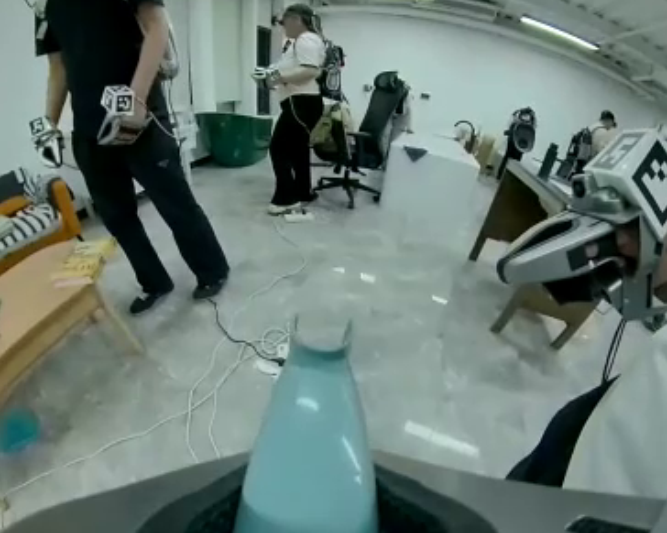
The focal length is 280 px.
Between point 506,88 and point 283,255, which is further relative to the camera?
point 506,88

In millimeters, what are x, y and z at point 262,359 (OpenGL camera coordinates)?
(-286, -378, -1056)

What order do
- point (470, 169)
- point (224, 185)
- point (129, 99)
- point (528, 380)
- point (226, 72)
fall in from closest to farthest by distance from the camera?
point (129, 99) < point (528, 380) < point (470, 169) < point (224, 185) < point (226, 72)

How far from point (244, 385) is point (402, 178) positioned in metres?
1.954

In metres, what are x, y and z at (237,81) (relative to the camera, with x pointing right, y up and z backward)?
(-1.425, 2.988, -3.942)

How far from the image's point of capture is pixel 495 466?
765 millimetres

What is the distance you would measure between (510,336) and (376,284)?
76.1 centimetres

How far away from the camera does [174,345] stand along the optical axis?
3.443 feet

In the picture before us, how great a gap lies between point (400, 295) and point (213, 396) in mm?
1047

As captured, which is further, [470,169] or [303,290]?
[470,169]

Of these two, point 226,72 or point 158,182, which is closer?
point 158,182

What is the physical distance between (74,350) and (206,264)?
2.508 ft

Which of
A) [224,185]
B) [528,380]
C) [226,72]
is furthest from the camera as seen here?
[226,72]

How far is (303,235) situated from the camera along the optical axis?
192.9 cm

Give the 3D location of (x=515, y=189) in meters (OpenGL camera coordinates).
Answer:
(1.116, 0.499, -1.583)

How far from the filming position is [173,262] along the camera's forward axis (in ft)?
5.040

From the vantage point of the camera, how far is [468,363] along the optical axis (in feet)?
3.669

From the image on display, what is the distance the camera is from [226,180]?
2.798 meters

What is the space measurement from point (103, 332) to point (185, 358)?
487 millimetres

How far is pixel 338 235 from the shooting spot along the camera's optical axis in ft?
6.500

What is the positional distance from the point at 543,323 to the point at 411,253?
0.924 metres

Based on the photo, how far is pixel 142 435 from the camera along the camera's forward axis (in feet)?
2.308

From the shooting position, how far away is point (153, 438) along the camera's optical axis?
0.705 m
